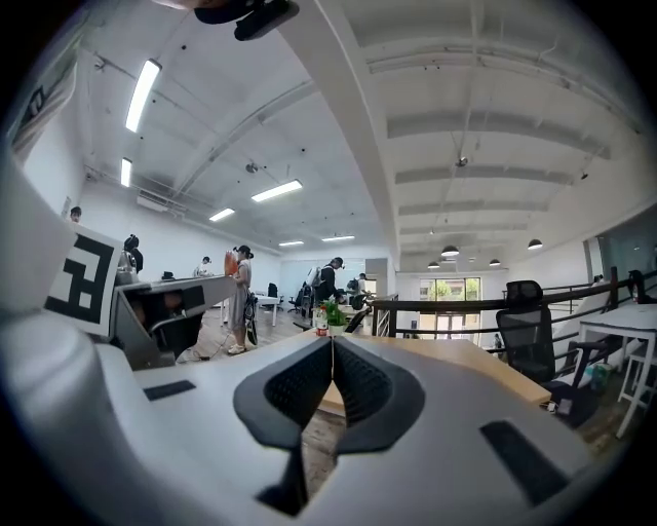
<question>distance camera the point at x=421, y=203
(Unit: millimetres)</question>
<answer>4136 millimetres.</answer>
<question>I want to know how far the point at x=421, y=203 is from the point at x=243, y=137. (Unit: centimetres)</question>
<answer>I get 477.2 centimetres.</answer>
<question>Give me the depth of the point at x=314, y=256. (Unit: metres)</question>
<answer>The depth is 6.471 metres.</answer>
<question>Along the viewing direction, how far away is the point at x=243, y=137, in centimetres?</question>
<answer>Approximately 215.9 centimetres.</answer>
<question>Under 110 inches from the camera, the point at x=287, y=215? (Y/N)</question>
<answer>N</answer>
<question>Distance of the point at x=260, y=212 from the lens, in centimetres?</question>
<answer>Approximately 506.8 centimetres.</answer>
